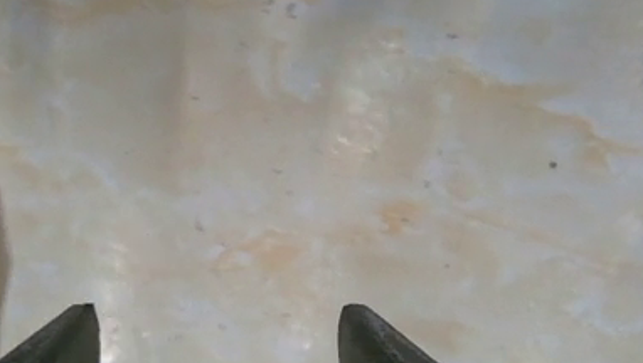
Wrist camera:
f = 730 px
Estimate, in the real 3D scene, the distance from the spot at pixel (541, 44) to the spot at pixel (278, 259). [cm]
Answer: Approx. 11.3 centimetres.
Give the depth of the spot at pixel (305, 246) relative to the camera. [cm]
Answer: Approx. 25.3 centimetres.
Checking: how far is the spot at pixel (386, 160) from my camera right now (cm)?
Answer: Approx. 23.0 centimetres.
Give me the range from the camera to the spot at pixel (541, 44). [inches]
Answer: Approx. 7.9 inches.
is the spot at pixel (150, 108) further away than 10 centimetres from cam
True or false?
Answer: True.
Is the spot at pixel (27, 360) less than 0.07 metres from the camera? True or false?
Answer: False.
